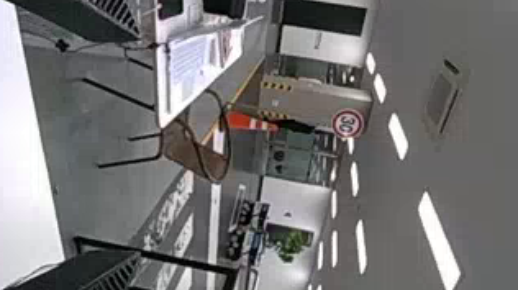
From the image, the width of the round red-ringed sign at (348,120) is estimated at 0.41 metres.
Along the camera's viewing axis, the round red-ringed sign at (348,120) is 4.99 metres out.
